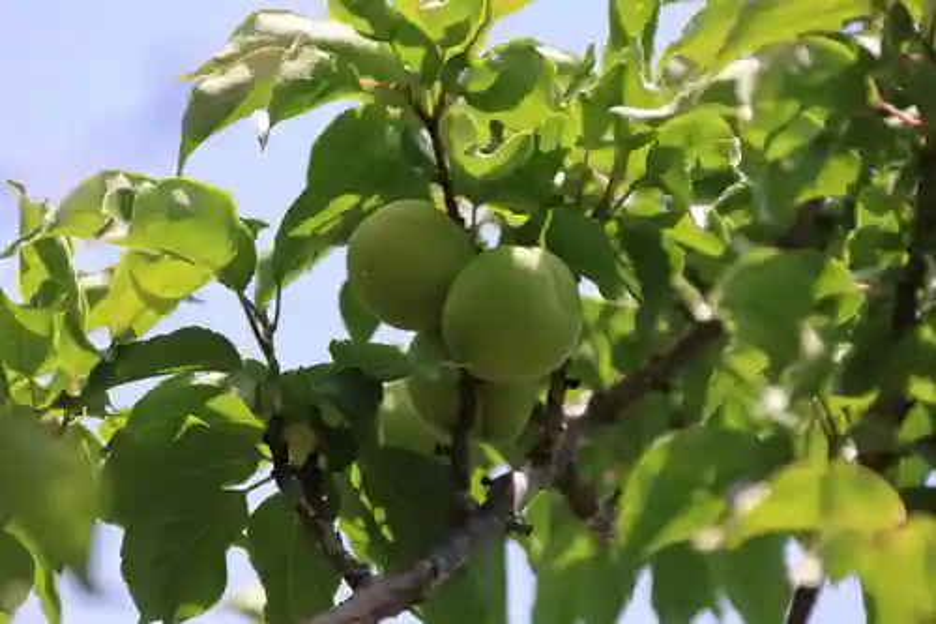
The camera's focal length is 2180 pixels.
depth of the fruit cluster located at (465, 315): 61cm.
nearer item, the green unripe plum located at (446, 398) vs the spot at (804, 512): The spot at (804, 512).
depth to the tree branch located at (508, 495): 63cm.
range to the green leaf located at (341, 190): 61cm.
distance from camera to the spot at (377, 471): 64cm.
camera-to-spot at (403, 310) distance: 64cm.
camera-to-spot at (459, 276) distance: 62cm.
